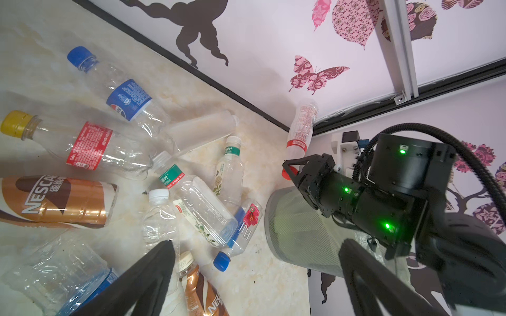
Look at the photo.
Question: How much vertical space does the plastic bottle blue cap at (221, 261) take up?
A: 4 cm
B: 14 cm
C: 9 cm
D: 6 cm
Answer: A: 4 cm

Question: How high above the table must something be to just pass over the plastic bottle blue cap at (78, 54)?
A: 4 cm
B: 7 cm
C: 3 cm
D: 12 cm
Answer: A: 4 cm

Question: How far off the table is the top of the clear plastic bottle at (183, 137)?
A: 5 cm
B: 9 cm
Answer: A: 5 cm

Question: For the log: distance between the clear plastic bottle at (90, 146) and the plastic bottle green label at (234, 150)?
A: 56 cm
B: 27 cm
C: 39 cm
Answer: B: 27 cm

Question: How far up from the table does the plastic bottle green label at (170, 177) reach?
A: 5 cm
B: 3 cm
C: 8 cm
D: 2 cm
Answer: A: 5 cm

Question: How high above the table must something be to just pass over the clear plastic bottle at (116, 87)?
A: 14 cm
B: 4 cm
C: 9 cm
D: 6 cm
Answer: D: 6 cm

